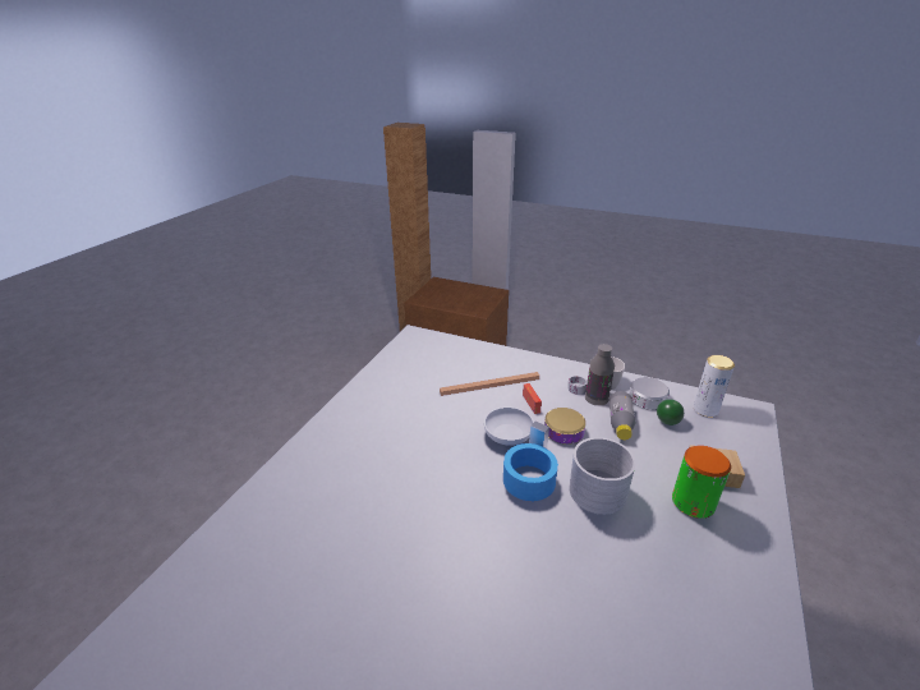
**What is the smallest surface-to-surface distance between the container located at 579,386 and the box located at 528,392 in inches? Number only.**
3.7

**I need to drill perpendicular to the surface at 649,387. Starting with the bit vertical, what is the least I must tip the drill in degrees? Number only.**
0

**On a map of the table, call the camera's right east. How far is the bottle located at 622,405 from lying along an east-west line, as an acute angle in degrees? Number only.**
79

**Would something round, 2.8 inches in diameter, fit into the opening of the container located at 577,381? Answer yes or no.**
no

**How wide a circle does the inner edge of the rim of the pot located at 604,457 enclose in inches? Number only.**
3.9

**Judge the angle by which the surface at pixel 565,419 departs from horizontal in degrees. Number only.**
0

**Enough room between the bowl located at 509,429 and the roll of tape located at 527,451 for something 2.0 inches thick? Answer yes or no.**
no

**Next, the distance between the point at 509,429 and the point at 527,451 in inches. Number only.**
4.2

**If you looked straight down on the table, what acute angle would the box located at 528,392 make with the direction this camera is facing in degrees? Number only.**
16

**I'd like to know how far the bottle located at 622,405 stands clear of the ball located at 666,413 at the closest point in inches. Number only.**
1.9

